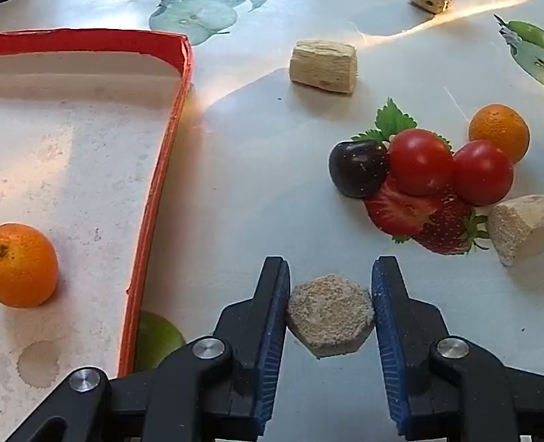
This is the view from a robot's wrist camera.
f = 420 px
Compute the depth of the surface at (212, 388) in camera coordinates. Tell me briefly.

Maybe 3.0 inches.

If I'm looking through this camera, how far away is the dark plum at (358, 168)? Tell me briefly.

The depth is 7.0 inches.

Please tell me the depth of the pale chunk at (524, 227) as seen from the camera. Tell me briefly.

6.3 inches from the camera.

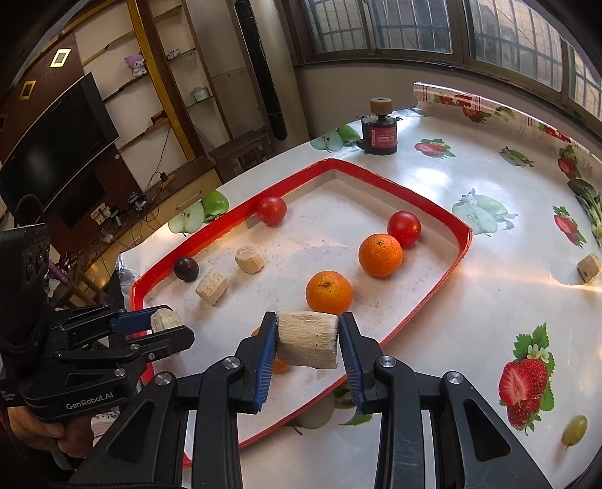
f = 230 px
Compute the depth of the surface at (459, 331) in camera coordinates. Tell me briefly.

Maybe 5.8 inches.

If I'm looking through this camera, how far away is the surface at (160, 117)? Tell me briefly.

The depth is 52.7 inches.

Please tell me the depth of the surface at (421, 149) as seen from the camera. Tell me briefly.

12.9 inches from the camera.

